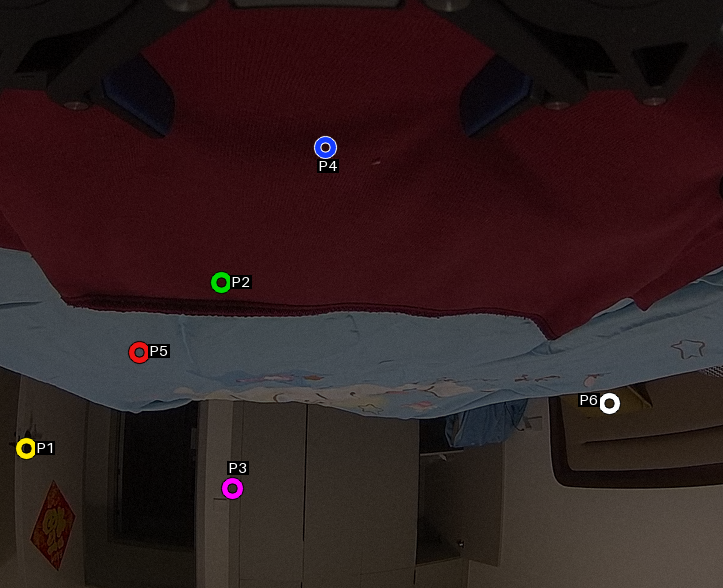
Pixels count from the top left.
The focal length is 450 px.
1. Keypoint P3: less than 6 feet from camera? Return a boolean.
false
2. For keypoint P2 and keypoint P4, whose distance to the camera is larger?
keypoint P2
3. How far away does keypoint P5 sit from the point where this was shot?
around 1.8 feet
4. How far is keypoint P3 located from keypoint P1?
around 4.4 feet
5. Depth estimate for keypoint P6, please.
around 5.7 feet
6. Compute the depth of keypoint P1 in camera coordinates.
around 5.4 feet
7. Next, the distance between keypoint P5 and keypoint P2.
around 1.2 feet
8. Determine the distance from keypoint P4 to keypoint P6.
around 6.6 feet
